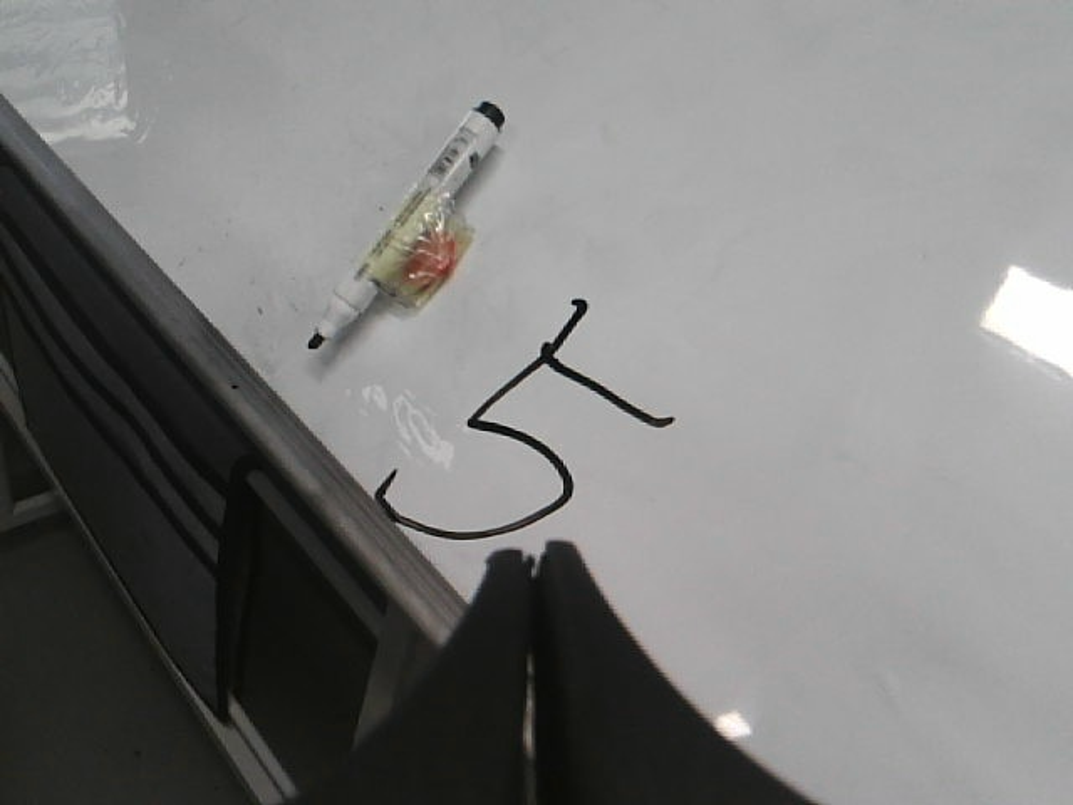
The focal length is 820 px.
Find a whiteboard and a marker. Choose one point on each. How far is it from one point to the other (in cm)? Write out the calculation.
Whiteboard: pixel (788, 200), depth ≈ 31.6 cm
Marker: pixel (419, 250), depth ≈ 34.8 cm
Difference in the image plane ≈ 14.7 cm
Depth difference = 34.8 − 31.6 = 3.2 cm
Distance = √(difference in the image plane² + depth difference²) = √(14.7² + 3.2²) = 15.0 cm
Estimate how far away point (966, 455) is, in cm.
26.7
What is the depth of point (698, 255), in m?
0.322
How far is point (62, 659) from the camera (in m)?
1.123
